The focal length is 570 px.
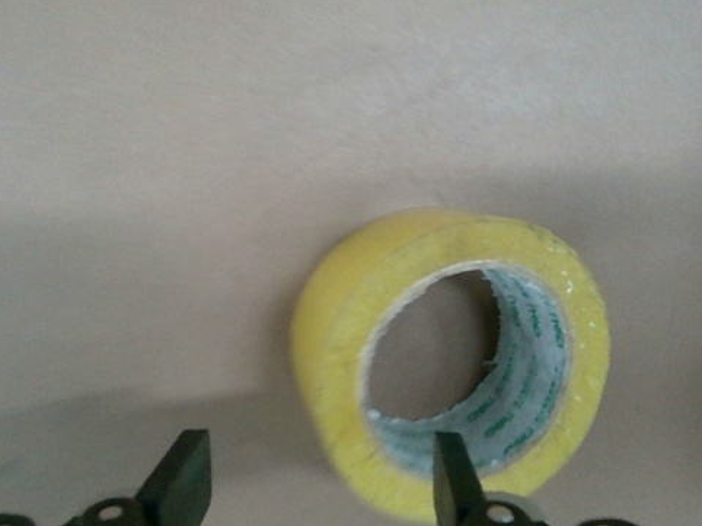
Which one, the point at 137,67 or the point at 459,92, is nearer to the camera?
the point at 137,67

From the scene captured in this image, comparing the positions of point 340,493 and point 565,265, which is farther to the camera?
point 340,493

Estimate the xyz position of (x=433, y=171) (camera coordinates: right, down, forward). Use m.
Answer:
(0.033, -0.037, 0.227)

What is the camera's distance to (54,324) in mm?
200

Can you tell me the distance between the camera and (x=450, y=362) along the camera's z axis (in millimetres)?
240

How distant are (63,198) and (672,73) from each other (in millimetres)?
255

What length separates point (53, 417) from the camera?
205 mm

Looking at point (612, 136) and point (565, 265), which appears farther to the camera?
point (612, 136)

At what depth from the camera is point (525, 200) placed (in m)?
0.239

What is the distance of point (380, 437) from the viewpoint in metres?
0.187

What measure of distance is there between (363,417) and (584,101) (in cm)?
16.4

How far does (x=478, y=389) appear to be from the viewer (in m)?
0.241

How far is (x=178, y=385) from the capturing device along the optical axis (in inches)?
8.43

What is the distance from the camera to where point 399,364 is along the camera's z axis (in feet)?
0.769

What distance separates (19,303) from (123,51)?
94 millimetres

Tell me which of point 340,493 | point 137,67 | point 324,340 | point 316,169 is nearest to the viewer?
point 324,340

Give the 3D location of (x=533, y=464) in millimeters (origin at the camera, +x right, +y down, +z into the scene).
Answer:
(64, 70, 196)

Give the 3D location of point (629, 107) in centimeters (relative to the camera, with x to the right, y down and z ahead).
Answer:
(12.2, -6.8, 24.5)

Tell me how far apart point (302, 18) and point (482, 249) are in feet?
0.351

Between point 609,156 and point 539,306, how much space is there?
90 millimetres

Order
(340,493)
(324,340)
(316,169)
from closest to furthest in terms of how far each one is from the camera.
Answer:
1. (324,340)
2. (316,169)
3. (340,493)

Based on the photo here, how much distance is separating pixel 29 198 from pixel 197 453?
110 millimetres

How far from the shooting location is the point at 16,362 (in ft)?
0.652
